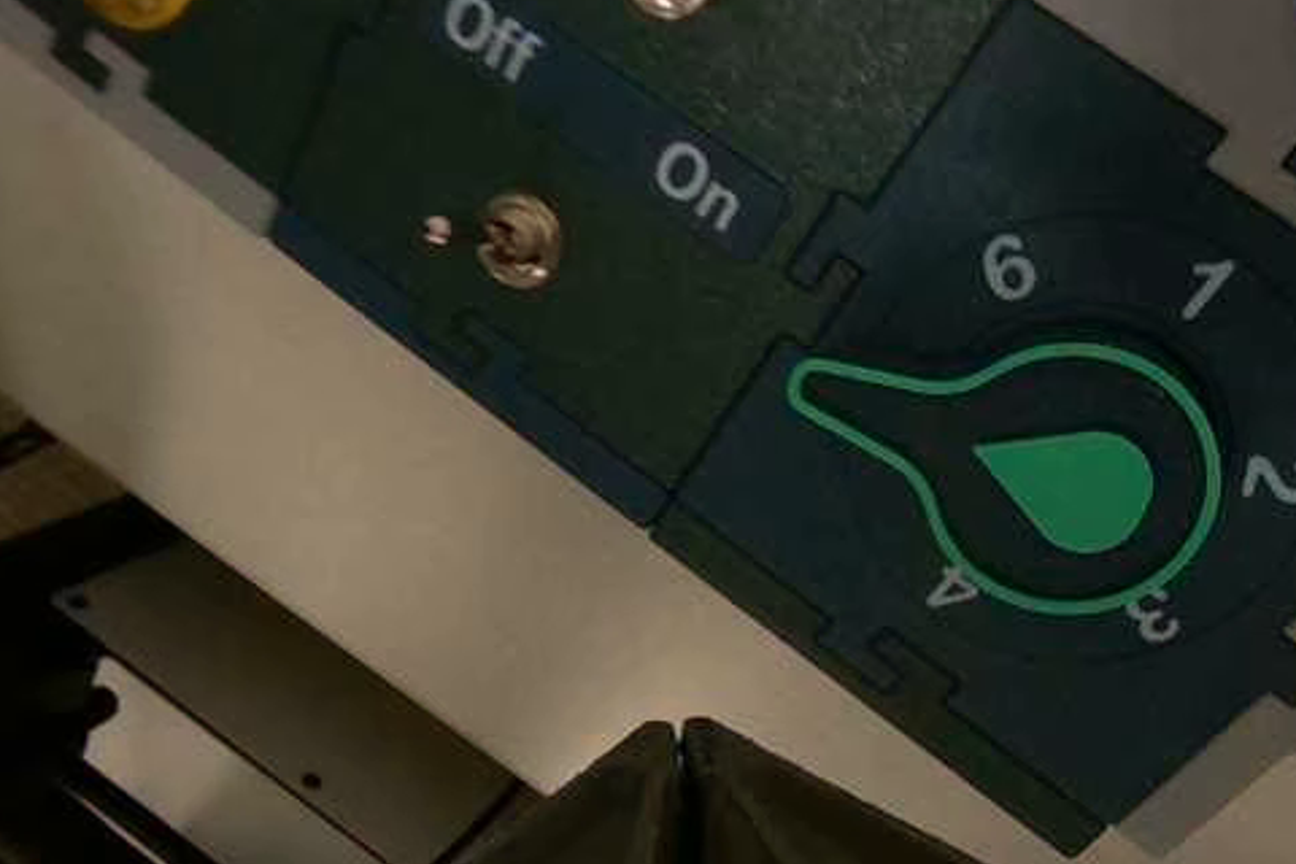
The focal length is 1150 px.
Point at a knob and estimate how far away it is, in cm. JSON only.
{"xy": [1054, 481], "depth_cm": 16.9}
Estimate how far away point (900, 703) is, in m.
0.212
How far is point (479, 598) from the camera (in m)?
0.346
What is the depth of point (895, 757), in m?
0.312
